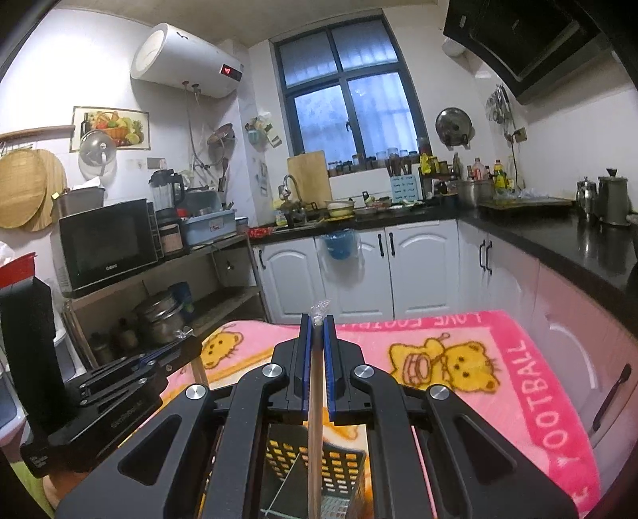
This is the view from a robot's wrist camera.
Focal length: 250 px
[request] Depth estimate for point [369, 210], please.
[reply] 4.9 ft
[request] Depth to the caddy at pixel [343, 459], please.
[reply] 0.5 ft
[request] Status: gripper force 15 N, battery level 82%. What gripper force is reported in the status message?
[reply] 15 N
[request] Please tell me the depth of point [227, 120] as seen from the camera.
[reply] 5.3 ft
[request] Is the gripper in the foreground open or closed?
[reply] Closed around an object
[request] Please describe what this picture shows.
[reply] The picture shows a kitchen with white cabinets, a dark countertop, a microwave on a metal rack and a wall-mounted water heater, while a black gripper in the foreground holds a slender wooden object above a basket near a pink patterned cloth.
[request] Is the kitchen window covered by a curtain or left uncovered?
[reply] Covered by a curtain
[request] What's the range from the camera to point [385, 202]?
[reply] 5.0 ft
